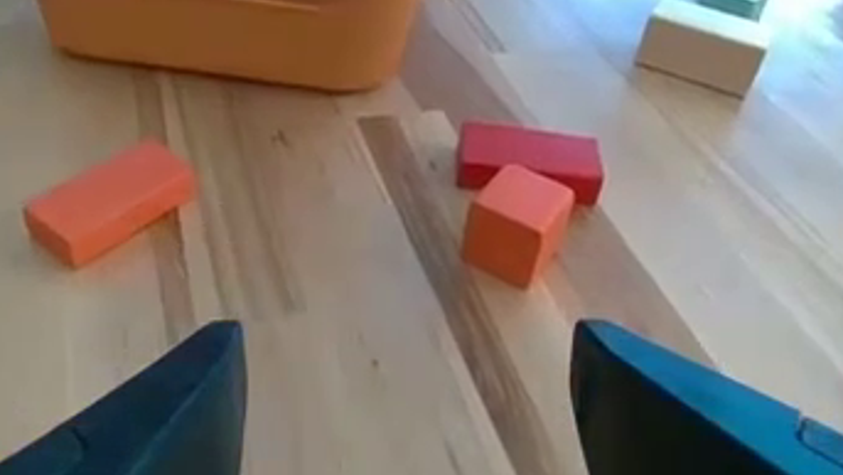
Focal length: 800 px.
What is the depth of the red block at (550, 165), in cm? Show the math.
Physical size ≈ 6.0 cm
Edges: (458, 151), (602, 173)
Size in the image = √((602 − 458)² + (173 − 151)²) = 146 px
Distance = focal length × physical size / size in the image = 800 × 6.0 / 146 = 32.9 cm
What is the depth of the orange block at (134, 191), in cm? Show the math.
Physical size ≈ 6.5 cm
Edges: (39, 243), (188, 162)
Size in the image = √((188 − 39)² + (243 − 162)²) = 170 px
Distance = focal length × physical size / size in the image = 800 × 6.5 / 170 = 30.6 cm
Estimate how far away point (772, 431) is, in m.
0.072
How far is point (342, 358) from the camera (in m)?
0.273
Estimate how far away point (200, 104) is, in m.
0.382
